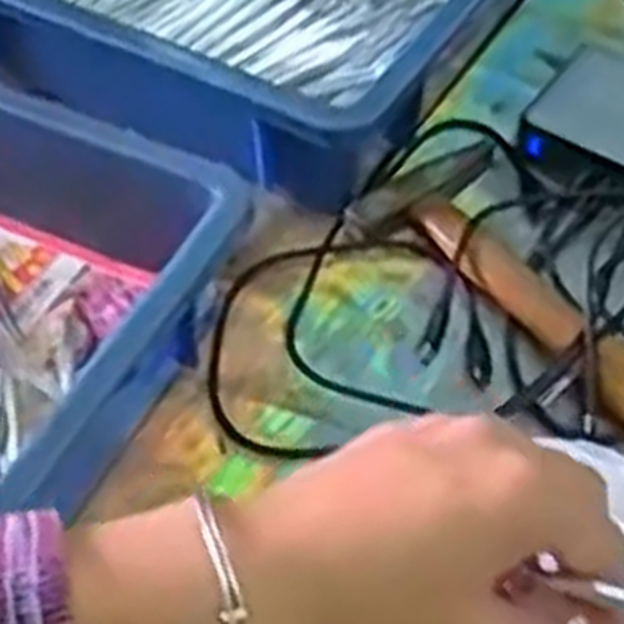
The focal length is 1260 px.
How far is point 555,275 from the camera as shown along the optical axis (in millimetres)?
577

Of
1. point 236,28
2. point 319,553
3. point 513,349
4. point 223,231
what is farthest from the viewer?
point 236,28

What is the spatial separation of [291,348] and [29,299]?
0.122 meters

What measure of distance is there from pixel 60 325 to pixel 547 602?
0.847ft

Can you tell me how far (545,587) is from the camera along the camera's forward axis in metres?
0.391

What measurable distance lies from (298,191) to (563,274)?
13.5 cm

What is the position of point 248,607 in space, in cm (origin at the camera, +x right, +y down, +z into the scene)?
(-1.7, 7.8, 34.0)

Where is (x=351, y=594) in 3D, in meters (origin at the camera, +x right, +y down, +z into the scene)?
(0.011, 0.076, 0.346)

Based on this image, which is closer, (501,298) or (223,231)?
(223,231)

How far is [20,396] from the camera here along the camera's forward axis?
540 mm

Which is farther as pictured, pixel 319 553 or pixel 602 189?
pixel 602 189

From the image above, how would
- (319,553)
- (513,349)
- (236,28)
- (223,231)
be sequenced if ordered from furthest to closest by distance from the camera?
1. (236,28)
2. (513,349)
3. (223,231)
4. (319,553)

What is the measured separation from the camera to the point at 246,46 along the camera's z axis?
24.47 inches

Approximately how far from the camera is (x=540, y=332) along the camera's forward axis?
0.566m

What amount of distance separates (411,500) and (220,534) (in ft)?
0.178

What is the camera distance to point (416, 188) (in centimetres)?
59.2

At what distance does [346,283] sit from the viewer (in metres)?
0.578

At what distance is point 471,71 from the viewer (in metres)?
0.673

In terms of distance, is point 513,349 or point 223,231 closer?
point 223,231

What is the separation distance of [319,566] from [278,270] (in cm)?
24.9

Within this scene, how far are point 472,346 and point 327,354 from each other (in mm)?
64

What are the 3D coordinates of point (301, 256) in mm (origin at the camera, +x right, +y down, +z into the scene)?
(-5, -26, 584)

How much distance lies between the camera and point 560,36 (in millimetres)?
711
